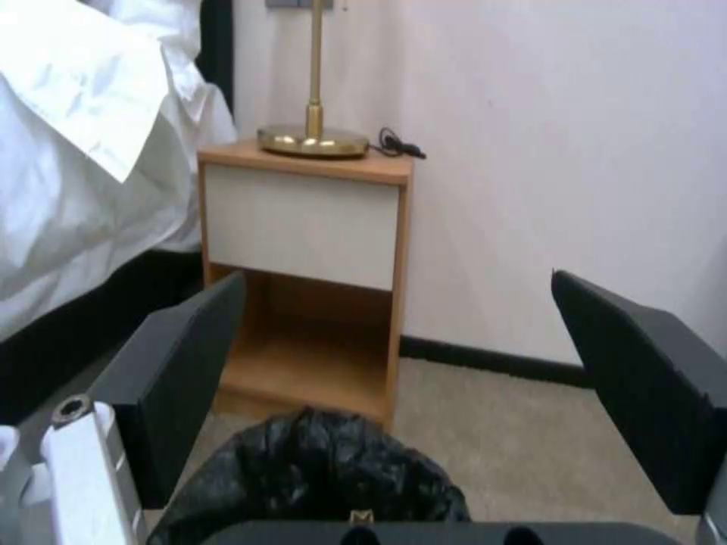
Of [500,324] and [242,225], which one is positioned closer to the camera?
[242,225]

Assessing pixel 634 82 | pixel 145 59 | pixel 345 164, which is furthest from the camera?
pixel 634 82

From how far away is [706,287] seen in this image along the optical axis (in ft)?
2.97

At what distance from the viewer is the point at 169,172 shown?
56.0cm

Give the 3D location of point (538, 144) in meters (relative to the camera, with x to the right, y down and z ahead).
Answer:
(0.415, -0.237, 0.890)

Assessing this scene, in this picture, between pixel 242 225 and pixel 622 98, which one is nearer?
pixel 242 225

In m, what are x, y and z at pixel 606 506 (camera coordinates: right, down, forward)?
(0.466, 0.334, 0.710)

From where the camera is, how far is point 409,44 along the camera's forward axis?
0.88 meters

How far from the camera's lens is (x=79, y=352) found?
22.51 inches

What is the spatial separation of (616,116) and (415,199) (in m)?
0.48

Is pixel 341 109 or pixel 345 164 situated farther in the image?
pixel 341 109

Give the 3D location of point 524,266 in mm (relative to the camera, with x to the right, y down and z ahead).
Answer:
(415, -19, 968)

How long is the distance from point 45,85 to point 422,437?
0.77m

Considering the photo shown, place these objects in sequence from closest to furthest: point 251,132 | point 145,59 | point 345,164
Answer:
point 145,59, point 345,164, point 251,132

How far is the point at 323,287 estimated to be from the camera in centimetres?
103.4

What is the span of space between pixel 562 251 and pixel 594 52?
1.148 ft

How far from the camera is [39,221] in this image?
414 mm

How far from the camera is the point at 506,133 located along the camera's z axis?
2.938 feet

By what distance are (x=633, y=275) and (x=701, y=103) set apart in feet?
1.03

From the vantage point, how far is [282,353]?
3.008 ft

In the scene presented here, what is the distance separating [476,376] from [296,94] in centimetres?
74.1

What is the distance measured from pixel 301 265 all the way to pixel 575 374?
79.1cm

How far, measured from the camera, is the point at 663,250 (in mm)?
900
